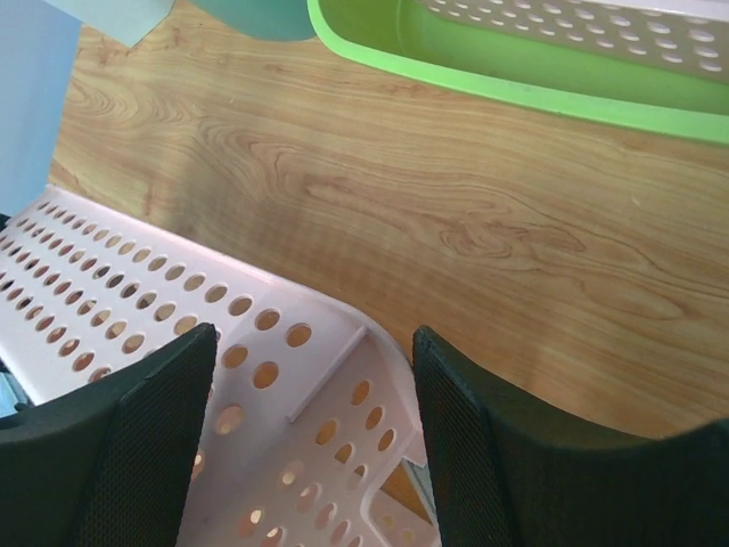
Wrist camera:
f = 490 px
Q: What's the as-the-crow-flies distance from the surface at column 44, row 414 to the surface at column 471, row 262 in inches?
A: My estimate is 9.7 in.
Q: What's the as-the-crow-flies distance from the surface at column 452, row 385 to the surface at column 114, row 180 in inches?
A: My estimate is 23.4 in.
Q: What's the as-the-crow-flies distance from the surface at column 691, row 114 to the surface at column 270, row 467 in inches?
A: My estimate is 6.8 in.
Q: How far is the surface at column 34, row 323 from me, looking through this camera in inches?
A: It's roughly 8.1 in from the lens.
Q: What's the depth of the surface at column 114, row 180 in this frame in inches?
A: Approximately 22.8 in.
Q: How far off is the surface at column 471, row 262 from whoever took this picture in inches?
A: Estimated at 11.5 in.
